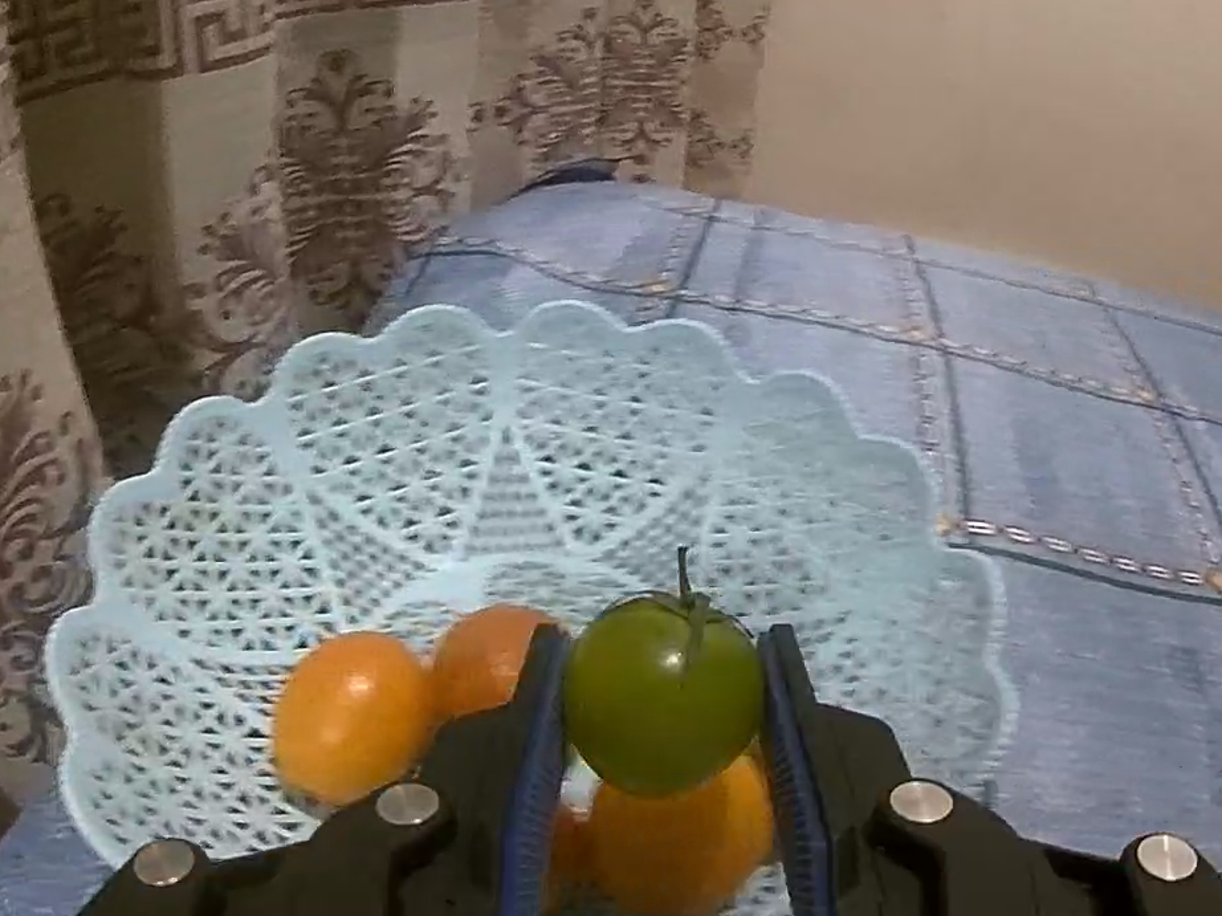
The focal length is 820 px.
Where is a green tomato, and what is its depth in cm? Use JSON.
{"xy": [662, 693], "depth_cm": 10.2}
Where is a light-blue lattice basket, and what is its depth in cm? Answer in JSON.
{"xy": [456, 442], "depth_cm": 25.1}
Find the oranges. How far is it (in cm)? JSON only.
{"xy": [350, 713], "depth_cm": 16.2}
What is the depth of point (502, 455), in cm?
25.4
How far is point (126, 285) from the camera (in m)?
0.249
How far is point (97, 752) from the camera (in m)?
0.126
